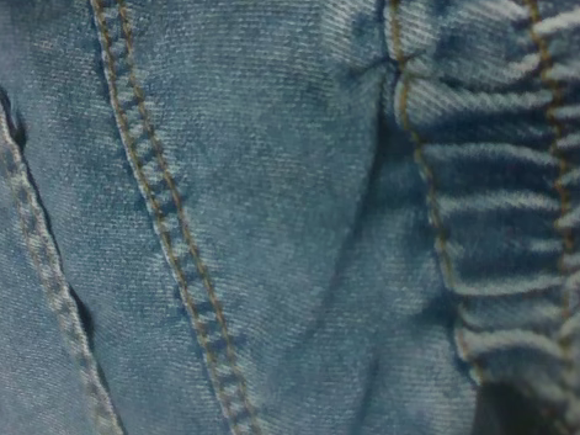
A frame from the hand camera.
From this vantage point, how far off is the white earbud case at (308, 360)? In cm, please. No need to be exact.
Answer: I don't see the white earbud case anywhere in the frame.
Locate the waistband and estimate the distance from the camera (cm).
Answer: (562, 179), 12 cm
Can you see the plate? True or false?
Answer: false
